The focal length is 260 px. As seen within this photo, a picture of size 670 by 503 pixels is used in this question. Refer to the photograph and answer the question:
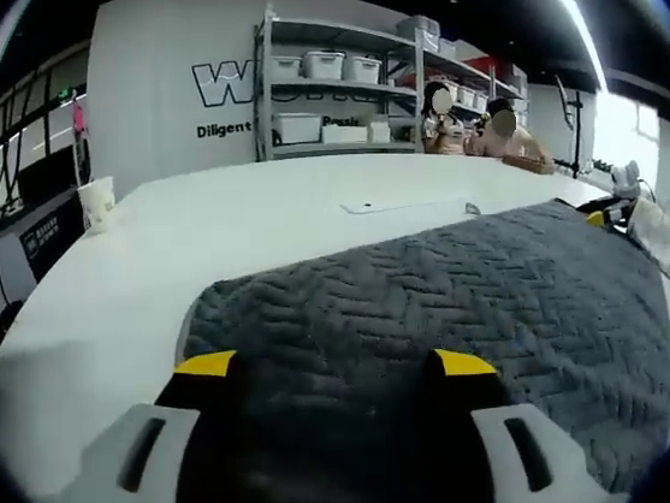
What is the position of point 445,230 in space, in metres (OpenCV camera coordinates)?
(0.127, -0.023, 0.272)

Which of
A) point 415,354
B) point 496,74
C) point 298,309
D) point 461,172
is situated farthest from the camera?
point 496,74

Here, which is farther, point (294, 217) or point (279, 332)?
point (294, 217)

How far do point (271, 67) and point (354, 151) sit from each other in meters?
1.28

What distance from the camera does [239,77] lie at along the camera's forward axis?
1.89m

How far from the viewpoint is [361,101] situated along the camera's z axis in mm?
2535

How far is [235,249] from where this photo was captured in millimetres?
239

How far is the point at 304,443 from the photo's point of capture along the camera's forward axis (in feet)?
0.27

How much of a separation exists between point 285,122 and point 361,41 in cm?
123.0

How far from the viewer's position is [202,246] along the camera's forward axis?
0.25 meters

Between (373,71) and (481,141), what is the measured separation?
1.14m

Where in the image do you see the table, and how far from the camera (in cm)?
(124, 279), 18.3 cm

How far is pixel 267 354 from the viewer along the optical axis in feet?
0.41

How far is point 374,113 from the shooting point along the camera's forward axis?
8.758 feet

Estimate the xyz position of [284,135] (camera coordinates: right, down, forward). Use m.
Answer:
(-0.434, -0.996, 2.001)

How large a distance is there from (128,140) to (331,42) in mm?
2214

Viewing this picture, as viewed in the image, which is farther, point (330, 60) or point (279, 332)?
point (330, 60)

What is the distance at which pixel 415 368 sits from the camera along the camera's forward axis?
0.12 metres

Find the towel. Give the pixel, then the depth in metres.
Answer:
(448,303), 0.159 metres
